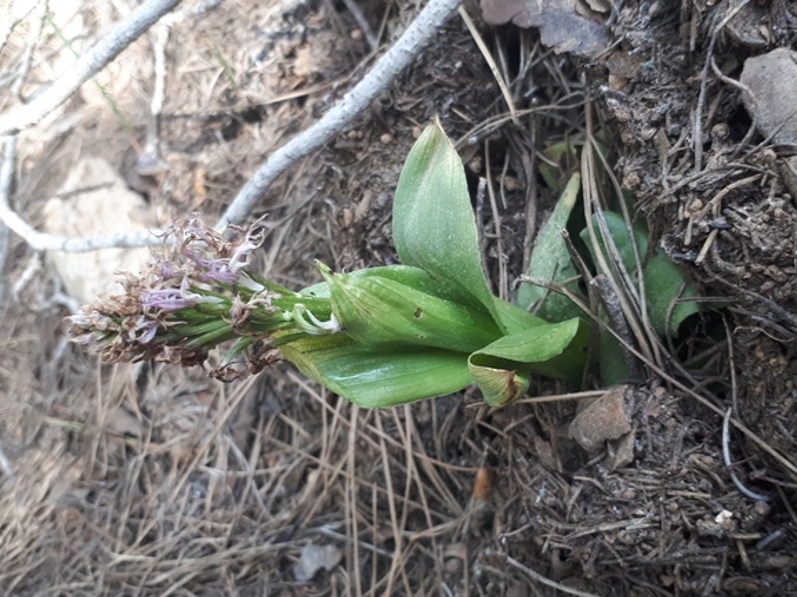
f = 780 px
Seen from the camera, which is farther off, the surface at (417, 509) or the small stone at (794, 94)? That's the surface at (417, 509).
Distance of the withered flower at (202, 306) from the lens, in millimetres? Looks like 282 mm.
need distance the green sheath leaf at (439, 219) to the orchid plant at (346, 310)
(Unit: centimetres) roughly 5.8 cm
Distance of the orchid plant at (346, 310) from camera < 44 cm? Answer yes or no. Yes.
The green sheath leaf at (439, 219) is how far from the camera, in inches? Maybe 12.5 in.
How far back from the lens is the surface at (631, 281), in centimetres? Its depth is about 34.9 cm.
